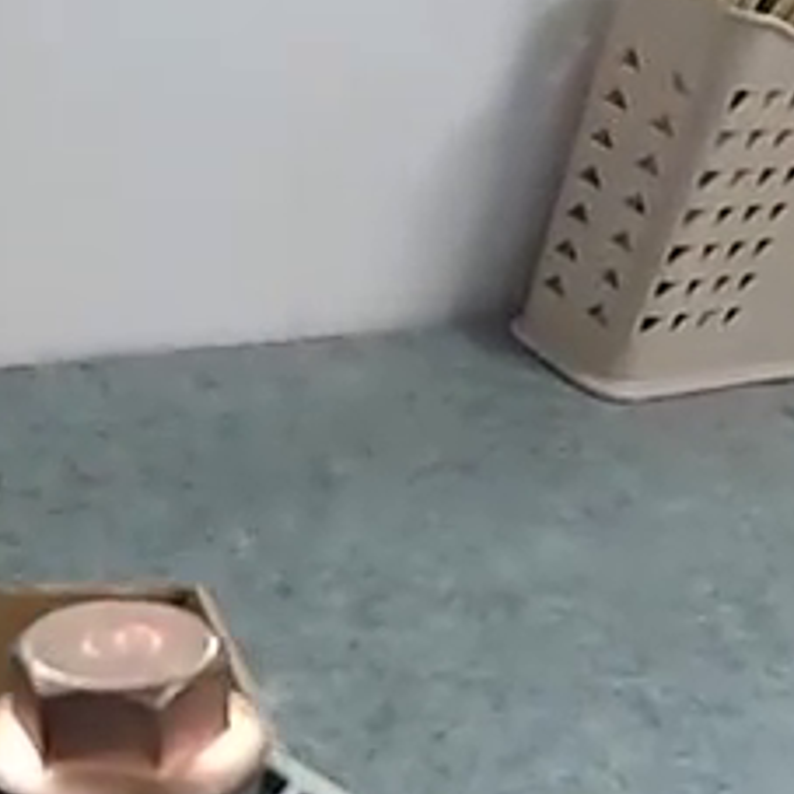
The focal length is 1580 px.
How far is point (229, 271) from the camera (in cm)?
60.6
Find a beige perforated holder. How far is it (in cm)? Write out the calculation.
Pixel: (729, 176)
Endpoints: (682, 395), (783, 27)
Apparent size = √((783 - 682)² + (395 - 27)²) = 382 px
Actual size ≈ 15.9 cm
Depth = focal length · actual size / apparent size = 1580 · 15.9 / 382 = 65.8 cm
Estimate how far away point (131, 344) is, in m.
0.599
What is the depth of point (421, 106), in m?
0.613
